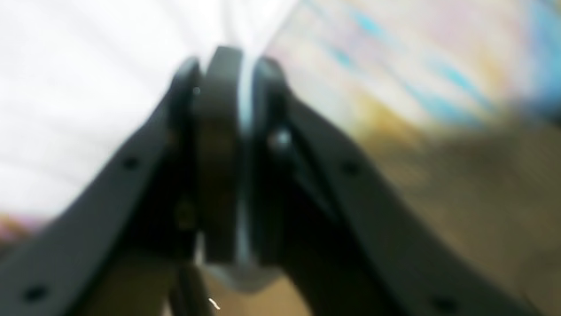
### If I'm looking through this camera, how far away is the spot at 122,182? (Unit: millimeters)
78 millimeters.

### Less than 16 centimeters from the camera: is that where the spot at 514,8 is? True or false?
True.

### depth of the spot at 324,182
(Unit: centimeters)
8.0 centimeters.

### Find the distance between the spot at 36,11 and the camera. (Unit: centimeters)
11.2 centimeters.

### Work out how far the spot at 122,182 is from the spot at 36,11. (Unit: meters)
0.063 meters.

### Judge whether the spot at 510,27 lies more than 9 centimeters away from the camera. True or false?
True.

